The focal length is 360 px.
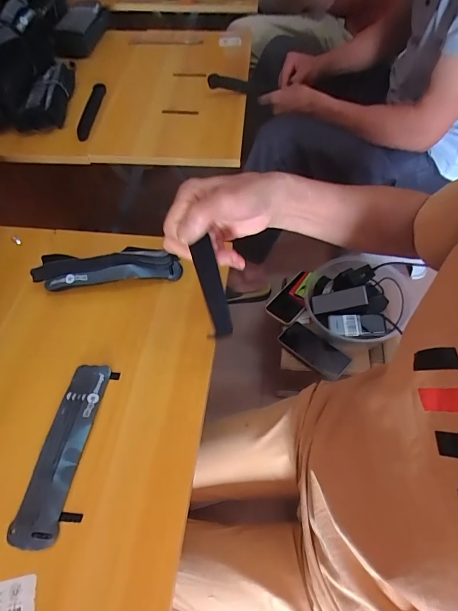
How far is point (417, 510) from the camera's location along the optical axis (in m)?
0.222

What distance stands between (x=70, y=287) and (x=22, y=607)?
14.59 inches

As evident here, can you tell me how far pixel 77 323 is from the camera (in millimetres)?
516

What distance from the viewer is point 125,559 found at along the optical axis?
34.1 centimetres

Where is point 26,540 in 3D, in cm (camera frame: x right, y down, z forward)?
(-19.9, 23.5, 34.6)

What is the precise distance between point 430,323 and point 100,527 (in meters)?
0.363

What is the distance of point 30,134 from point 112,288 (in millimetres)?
448

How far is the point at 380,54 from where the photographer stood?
3.095 ft

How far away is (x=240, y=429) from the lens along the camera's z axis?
0.481m

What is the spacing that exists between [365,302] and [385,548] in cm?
61.0

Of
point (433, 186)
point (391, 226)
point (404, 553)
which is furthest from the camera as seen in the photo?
point (433, 186)

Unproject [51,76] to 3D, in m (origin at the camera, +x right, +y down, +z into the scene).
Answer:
(-0.380, -0.485, 0.836)

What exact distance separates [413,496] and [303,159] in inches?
26.59

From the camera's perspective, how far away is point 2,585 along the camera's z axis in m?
0.330

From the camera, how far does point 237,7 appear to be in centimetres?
119.0

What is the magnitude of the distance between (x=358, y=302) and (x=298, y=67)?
0.562 meters

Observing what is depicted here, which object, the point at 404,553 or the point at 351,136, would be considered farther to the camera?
the point at 351,136

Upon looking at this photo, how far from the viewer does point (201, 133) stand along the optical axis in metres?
0.909

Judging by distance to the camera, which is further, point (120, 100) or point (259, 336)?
point (259, 336)

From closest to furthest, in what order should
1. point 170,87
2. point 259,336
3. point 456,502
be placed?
point 456,502 < point 170,87 < point 259,336

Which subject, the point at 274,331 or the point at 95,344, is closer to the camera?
the point at 95,344

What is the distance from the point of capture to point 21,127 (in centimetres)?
75.8

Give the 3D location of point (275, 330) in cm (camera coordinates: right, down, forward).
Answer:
(14.3, 8.3, 108.0)
